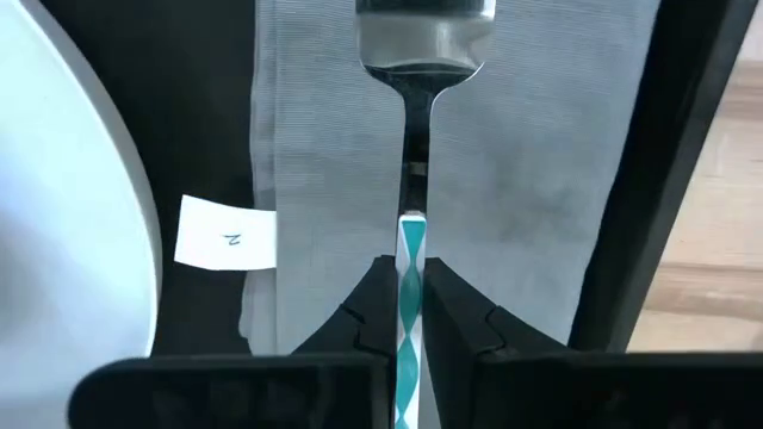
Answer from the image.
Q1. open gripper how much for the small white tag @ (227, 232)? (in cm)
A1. About 2.4 cm.

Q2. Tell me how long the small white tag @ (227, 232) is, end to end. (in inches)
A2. About 1.3 in.

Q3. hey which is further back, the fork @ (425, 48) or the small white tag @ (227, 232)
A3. The small white tag.

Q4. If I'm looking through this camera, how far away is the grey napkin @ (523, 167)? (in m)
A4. About 0.136 m.

